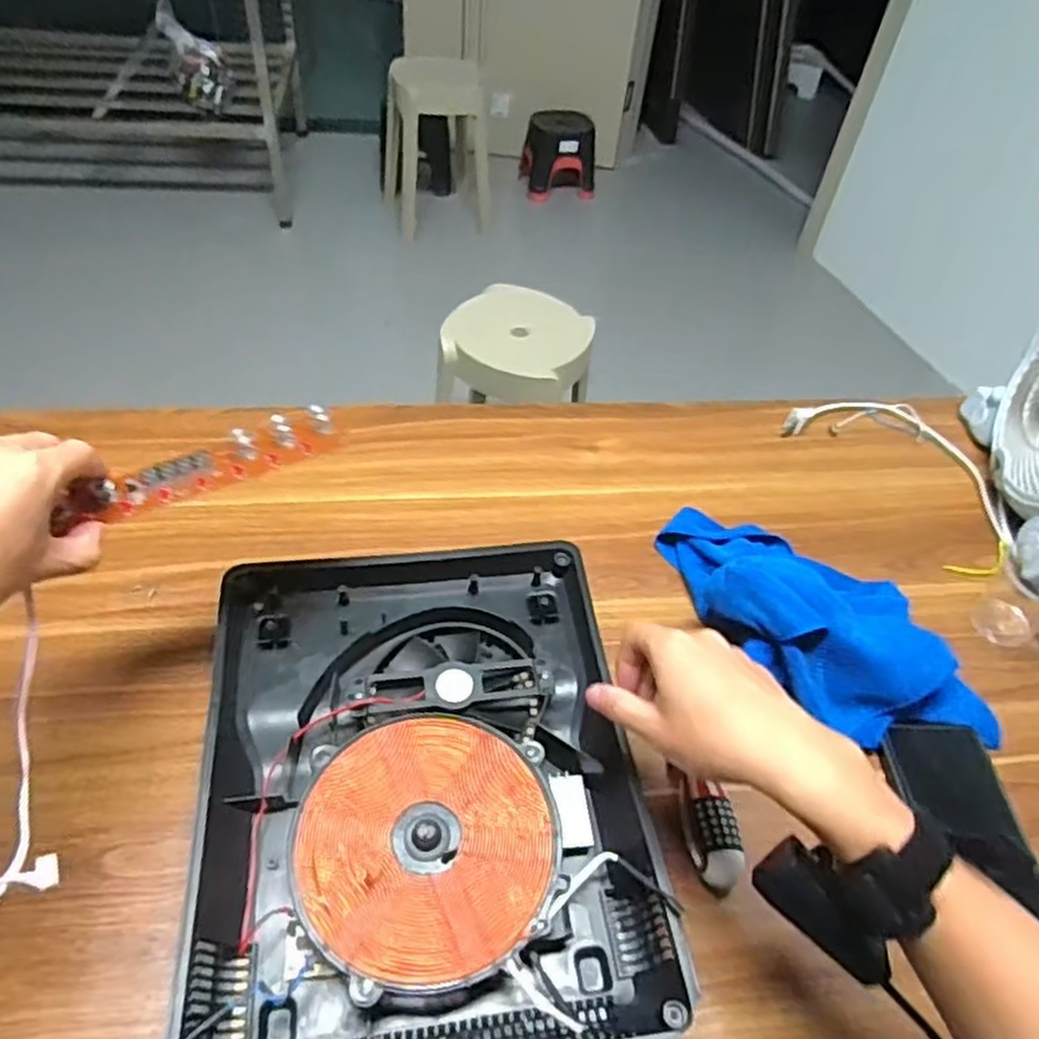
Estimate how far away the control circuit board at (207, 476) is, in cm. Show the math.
Opposite edges: (50, 521), (334, 423)
True size ≈ 18.5 cm
Size in pixels = √((334 - 50)² + (521 - 423)²) = 300 px
Focal length ≈ 760 px
Depth = focal length × true size / size in pixels = 760 × 18.5 / 300 = 46.9 cm
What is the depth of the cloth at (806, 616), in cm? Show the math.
Opposite edges: (728, 527), (991, 751)
True size ≈ 27.4 cm
Size in pixels = √((991 - 728)² + (751 - 527)²) = 345 px
Depth = focal length × true size / size in pixels = 760 × 27.4 / 345 = 60.4 cm
